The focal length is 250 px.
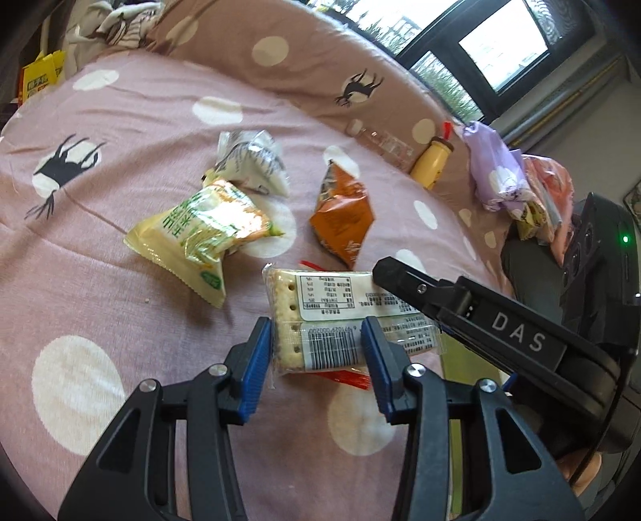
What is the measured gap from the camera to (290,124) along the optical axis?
0.316 meters

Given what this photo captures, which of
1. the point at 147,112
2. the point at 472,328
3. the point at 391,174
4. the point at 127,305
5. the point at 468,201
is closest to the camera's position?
the point at 472,328

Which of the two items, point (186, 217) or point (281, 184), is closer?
point (186, 217)

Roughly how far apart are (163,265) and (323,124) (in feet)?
1.238

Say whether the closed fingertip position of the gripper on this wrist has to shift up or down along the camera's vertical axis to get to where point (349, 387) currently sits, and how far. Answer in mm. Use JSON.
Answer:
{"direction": "down", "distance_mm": 63}

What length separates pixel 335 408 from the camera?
15.6cm

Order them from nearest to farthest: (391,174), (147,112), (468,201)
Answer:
(147,112), (391,174), (468,201)

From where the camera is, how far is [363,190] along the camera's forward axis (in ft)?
0.746

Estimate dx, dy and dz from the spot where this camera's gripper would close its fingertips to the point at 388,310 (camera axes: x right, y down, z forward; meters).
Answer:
(0.040, -0.006, 0.010)

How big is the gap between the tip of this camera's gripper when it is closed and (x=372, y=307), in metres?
0.032

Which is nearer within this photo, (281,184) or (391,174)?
(281,184)

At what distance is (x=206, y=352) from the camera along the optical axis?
13.1cm

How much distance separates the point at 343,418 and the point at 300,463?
0.049m

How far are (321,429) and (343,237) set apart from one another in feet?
0.518

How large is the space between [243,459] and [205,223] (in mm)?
146

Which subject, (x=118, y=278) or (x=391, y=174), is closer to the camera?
(x=118, y=278)

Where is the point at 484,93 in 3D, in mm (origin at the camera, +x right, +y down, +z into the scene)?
(926, -954, 913)

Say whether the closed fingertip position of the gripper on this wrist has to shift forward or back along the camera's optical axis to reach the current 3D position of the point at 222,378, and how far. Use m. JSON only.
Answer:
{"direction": "back", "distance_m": 0.061}

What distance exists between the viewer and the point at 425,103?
0.467m

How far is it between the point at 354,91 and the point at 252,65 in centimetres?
21.9

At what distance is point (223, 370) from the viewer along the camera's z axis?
0.243ft

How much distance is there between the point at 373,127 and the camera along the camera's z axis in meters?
0.474

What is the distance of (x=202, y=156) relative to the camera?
0.201 metres

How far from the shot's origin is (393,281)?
12.9 cm

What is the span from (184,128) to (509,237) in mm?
1079

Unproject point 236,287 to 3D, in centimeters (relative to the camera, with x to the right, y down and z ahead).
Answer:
(-6.0, 1.8, 16.7)

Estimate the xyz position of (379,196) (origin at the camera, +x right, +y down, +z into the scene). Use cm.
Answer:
(8.9, -10.0, 36.0)
